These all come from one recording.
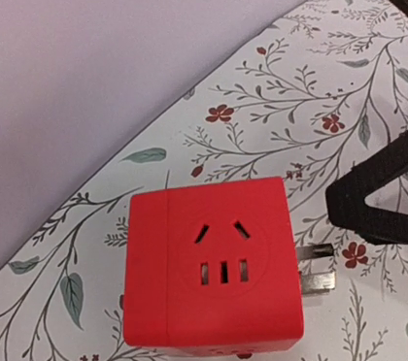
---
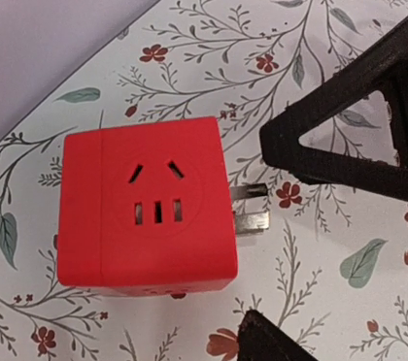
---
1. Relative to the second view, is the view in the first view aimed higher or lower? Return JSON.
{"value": "higher"}
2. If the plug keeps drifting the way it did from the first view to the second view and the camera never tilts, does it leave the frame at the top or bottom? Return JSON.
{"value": "top"}
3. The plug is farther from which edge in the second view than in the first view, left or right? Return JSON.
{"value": "right"}
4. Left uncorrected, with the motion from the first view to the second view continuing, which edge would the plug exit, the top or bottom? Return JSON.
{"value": "top"}
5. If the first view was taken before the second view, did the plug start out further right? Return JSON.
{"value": "yes"}
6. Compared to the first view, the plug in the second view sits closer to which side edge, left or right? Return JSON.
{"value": "left"}
